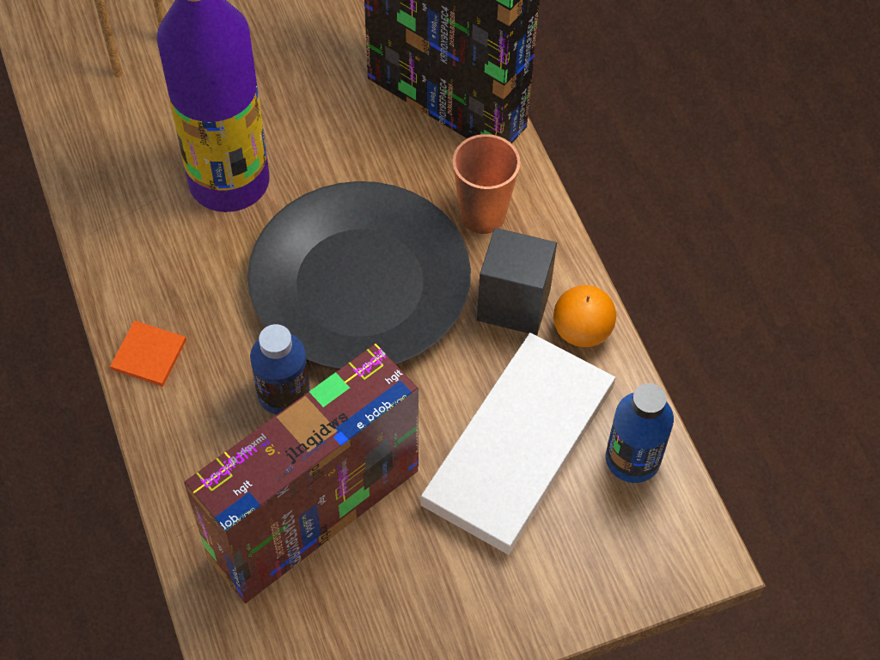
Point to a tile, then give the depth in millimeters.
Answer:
[148,353], 1560 millimeters

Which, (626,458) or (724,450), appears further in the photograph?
(724,450)

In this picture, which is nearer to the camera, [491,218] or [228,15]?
[228,15]

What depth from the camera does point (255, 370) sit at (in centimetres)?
147.6

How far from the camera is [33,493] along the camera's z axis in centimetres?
235.2

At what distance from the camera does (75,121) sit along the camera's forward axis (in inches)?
67.51

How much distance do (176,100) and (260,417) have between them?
32.0cm

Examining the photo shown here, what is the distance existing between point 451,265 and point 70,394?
103.3cm

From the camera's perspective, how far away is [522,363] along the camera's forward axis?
5.055ft

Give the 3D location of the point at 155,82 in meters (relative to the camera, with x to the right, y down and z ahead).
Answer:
(-0.320, -0.278, 1.744)

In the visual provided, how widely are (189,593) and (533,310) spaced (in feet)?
1.41

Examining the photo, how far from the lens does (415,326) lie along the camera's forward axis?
1.58 metres

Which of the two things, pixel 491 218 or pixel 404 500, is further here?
pixel 491 218

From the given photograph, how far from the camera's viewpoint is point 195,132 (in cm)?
154.2

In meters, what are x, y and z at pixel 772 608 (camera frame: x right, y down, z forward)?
(0.486, 0.407, 2.275)

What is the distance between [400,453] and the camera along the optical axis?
1.44 meters

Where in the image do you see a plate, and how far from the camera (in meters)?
(360, 271), 1.616 meters

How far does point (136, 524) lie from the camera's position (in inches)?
91.66

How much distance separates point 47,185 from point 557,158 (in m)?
1.20
